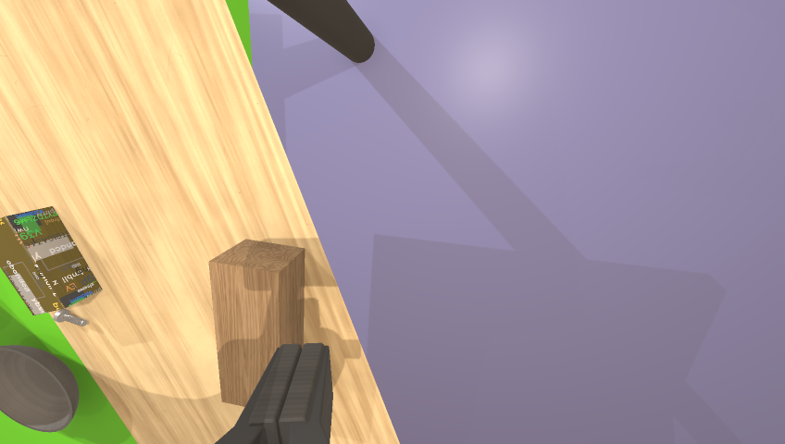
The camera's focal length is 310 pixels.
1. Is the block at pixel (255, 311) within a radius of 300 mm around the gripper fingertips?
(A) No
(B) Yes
B
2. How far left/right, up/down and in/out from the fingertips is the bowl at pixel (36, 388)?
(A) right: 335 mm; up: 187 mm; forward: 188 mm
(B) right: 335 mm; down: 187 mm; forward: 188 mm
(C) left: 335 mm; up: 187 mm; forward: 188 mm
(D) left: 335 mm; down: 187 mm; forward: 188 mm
D
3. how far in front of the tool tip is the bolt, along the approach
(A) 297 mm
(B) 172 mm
B
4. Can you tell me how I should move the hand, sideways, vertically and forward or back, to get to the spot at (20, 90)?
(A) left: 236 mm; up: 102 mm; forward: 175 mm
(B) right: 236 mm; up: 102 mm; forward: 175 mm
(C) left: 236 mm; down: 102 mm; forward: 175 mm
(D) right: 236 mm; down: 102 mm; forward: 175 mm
A
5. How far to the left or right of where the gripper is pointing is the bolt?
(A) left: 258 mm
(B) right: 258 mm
A
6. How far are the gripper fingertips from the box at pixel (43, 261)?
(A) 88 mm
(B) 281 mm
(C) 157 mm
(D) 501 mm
B
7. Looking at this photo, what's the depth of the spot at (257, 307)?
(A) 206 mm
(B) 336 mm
A
